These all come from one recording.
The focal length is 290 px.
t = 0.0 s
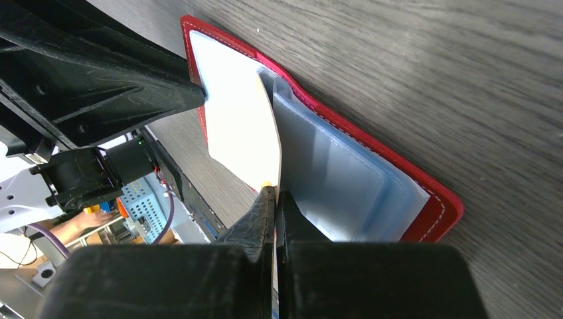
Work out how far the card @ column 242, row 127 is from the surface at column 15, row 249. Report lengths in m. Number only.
0.891
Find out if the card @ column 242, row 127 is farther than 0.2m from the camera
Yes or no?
no
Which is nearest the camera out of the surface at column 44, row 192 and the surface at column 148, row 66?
surface at column 148, row 66
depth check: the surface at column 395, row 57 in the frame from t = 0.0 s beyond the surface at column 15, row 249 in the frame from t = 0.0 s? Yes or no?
no
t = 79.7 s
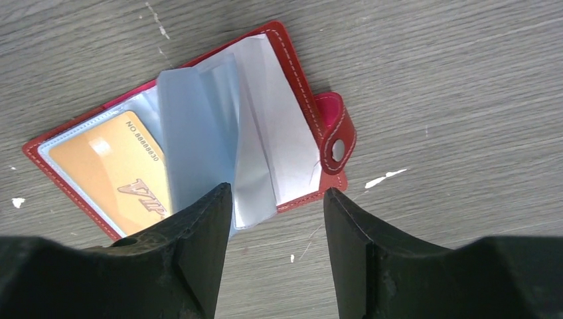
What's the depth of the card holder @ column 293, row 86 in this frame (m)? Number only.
0.141
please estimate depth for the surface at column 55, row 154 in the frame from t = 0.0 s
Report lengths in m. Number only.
0.386
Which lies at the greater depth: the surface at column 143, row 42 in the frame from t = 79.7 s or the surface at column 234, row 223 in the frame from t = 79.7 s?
surface at column 234, row 223 in the frame from t = 79.7 s
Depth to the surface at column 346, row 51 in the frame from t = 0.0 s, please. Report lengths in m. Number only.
0.092
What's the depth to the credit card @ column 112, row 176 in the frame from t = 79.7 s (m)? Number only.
0.159
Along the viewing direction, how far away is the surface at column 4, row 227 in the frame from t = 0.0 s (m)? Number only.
0.355
